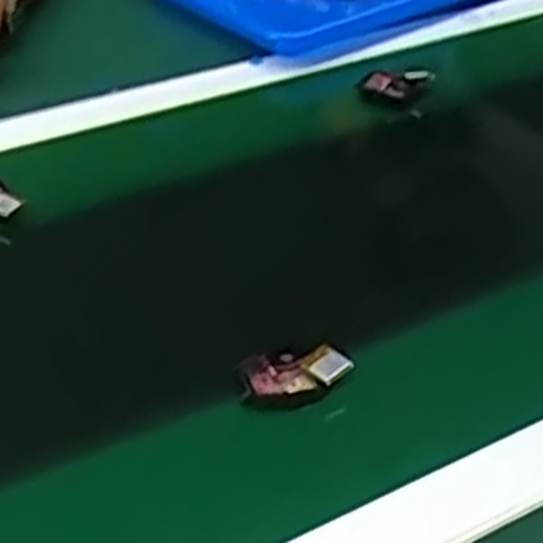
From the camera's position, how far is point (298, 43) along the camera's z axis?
85.6 cm

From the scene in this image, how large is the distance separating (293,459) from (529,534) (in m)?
0.144

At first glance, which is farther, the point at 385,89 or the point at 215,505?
the point at 385,89

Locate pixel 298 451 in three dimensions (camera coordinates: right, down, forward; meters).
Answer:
(0.015, 0.101, 0.554)

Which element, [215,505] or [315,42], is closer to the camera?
[215,505]

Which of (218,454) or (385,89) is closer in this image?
(218,454)

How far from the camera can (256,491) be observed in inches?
22.35

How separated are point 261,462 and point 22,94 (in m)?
0.436

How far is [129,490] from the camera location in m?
0.582

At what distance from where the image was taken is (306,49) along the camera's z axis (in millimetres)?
859

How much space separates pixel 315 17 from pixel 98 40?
223mm

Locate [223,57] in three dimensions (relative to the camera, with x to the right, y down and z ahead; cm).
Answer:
(-4.2, -18.7, 86.7)

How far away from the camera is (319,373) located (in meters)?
0.524

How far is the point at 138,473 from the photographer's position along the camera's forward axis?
58.0 cm

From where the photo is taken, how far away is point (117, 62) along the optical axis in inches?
34.22

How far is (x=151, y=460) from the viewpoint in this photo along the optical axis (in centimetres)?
57.8

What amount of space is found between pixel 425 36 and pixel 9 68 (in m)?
0.375

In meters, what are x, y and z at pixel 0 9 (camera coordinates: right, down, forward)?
(-0.224, -0.216, 0.814)

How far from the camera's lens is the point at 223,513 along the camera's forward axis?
576 mm

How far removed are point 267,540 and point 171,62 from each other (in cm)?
46.0

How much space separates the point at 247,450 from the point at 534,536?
0.172m
